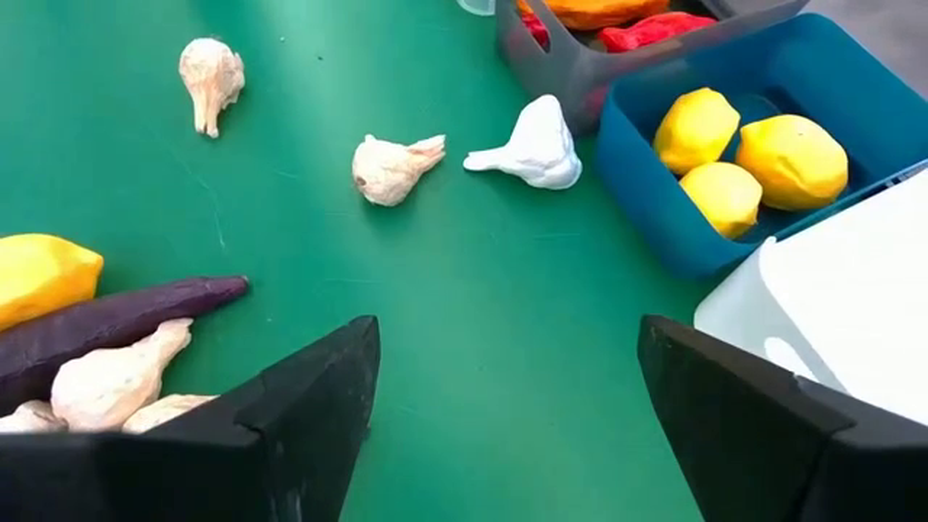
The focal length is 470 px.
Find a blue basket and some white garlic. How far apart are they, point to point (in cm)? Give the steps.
Blue basket: at (785, 87), depth ≈ 36.1 cm
White garlic: at (535, 145), depth ≈ 29.8 cm
Difference across the image ≈ 21.3 cm
Depth difference = 36.1 − 29.8 = 6.3 cm
Straight-line distance = √(difference across the image² + depth difference²) = √(21.3² + 6.3²) = 22.2 cm
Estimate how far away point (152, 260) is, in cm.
29.1
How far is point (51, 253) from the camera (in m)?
0.250
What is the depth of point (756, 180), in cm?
29.3
